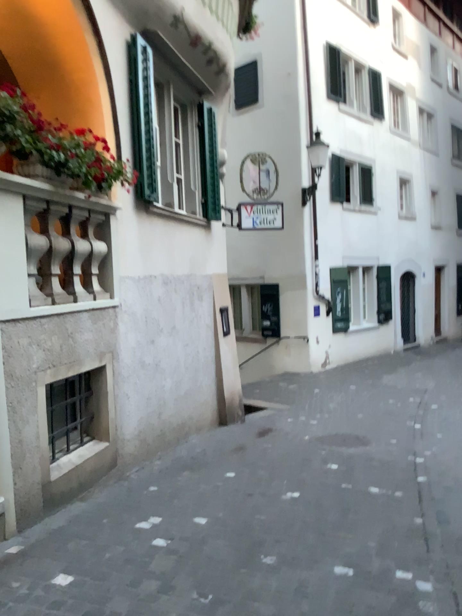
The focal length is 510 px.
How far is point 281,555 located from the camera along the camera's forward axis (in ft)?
10.00

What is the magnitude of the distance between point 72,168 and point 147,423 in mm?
2543

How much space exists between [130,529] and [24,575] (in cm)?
80

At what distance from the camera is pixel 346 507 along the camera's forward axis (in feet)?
12.8

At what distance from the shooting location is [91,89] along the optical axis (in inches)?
179

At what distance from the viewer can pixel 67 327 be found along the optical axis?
12.7 ft

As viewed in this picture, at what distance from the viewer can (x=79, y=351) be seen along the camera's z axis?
4039mm

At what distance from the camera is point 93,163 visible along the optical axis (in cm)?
387

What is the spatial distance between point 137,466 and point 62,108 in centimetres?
333

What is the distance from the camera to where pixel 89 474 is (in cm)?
412

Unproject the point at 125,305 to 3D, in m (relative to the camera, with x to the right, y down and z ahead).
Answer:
(-0.99, 0.04, 4.80)

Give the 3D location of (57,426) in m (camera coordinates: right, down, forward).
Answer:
(-1.32, 0.96, 3.91)

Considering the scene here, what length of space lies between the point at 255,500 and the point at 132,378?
5.39 ft

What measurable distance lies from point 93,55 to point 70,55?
0.22 metres

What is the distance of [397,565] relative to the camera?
118 inches

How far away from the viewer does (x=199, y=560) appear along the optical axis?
295 cm

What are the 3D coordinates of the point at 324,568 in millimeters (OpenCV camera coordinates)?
(543, 1527, 2912)

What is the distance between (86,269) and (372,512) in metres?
2.97
